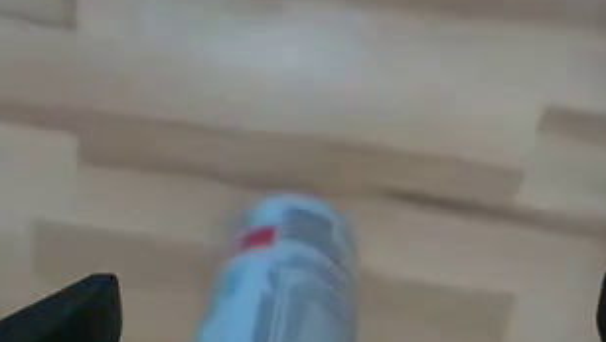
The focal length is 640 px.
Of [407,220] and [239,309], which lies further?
[407,220]

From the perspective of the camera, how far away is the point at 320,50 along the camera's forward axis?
0.255 m

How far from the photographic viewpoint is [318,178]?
27.5cm

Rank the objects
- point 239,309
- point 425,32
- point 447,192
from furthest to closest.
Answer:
point 447,192, point 425,32, point 239,309

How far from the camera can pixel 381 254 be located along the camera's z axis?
0.940ft

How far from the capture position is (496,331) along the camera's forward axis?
0.299 meters

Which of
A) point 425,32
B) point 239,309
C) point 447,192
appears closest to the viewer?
point 239,309

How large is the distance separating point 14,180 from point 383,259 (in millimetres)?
166

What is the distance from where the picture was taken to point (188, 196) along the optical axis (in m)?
0.281

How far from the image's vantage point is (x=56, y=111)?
0.268m

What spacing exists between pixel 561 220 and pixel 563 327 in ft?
0.184

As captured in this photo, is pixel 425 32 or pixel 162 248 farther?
pixel 162 248

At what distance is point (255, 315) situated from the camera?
18.4 cm

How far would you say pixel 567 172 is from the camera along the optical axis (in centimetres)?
26.8

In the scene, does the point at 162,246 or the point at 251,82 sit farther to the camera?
the point at 162,246

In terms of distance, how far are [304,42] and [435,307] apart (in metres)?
0.135

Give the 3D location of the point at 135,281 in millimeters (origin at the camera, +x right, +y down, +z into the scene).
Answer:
(-78, 52, 298)

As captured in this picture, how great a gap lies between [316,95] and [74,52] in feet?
0.322

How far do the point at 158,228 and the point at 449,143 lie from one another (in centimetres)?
13.1

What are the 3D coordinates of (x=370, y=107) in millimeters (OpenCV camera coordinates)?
(27, -25, 262)

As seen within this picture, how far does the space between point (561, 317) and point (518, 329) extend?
0.067 feet

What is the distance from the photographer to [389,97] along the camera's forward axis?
26.0 cm

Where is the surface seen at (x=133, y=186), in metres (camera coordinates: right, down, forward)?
(-0.074, 0.007, 0.280)
